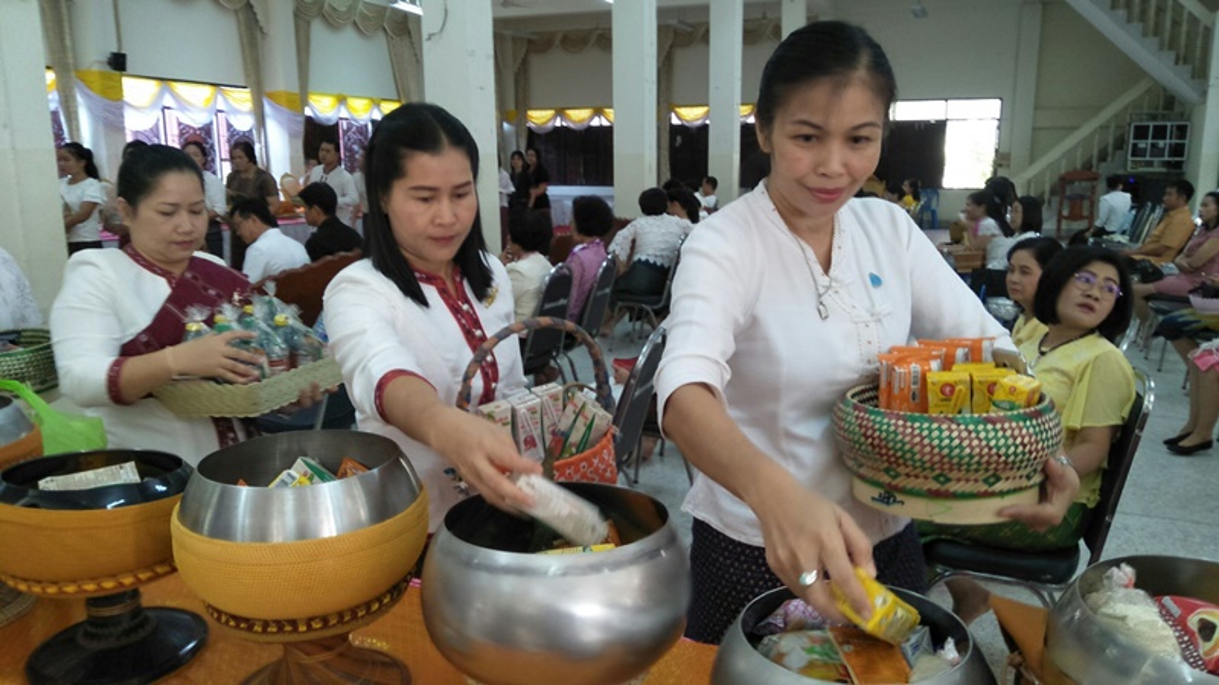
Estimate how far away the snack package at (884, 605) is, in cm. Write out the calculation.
Endpoints: (833, 589), (905, 641)
Actual span ≈ 6.4 cm
Apparent span = √((905 - 833)² + (641 - 589)²) = 89 px
Focal length ≈ 880 px
Distance = focal length × actual span / apparent span = 880 × 6.4 / 89 = 63.3 cm
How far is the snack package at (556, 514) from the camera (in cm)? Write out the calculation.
Endpoints: (516, 480), (606, 539)
Actual span ≈ 9.3 cm
Apparent span = √((606 - 516)² + (539 - 480)²) = 108 px
Distance = focal length × actual span / apparent span = 880 × 9.3 / 108 = 75.8 cm
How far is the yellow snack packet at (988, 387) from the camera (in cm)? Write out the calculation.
Endpoints: (969, 375), (1018, 375)
Actual span ≈ 6.0 cm
Apparent span = 1018 - 969 = 49 px
Distance = focal length × actual span / apparent span = 880 × 6.0 / 49 = 107.8 cm
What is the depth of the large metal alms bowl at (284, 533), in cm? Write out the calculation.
Endpoints: (171, 533), (427, 533)
Actual span ≈ 22.3 cm
Apparent span = 427 - 171 = 256 px
Distance = focal length × actual span / apparent span = 880 × 22.3 / 256 = 76.7 cm
